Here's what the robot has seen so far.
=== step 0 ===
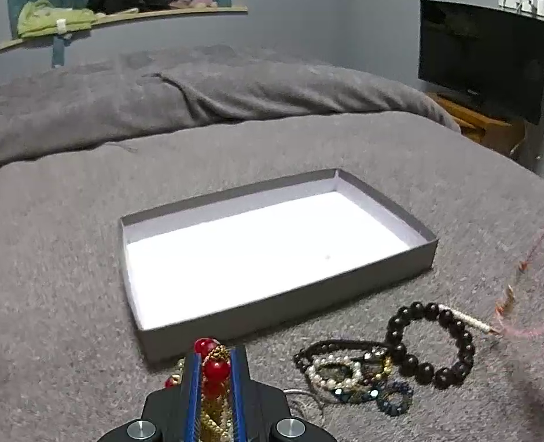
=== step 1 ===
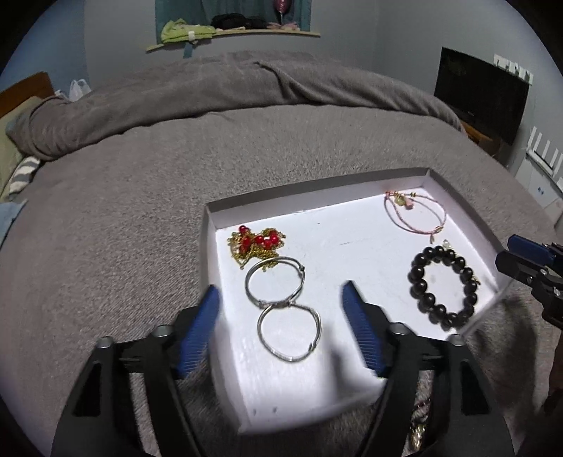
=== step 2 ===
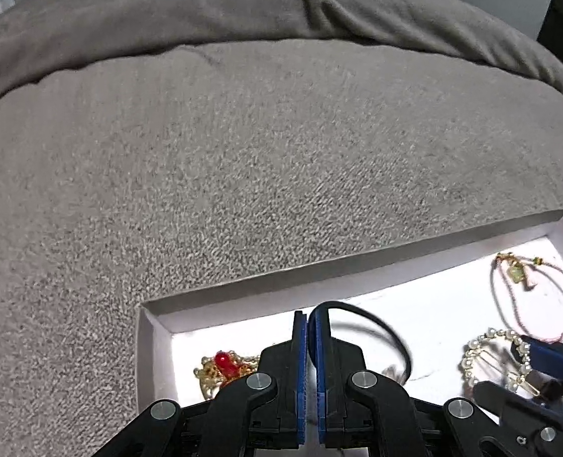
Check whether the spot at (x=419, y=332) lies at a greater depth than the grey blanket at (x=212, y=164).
No.

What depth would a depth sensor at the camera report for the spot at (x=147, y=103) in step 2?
29.0 centimetres.

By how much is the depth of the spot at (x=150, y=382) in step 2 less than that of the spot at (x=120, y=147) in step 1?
26.8 centimetres.

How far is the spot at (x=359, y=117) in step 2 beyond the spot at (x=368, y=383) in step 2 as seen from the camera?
20.3 centimetres.

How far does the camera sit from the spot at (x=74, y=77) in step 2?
34.5 centimetres.

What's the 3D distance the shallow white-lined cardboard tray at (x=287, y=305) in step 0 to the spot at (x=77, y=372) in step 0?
17.7 centimetres.

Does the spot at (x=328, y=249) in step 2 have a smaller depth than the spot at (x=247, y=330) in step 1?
No.

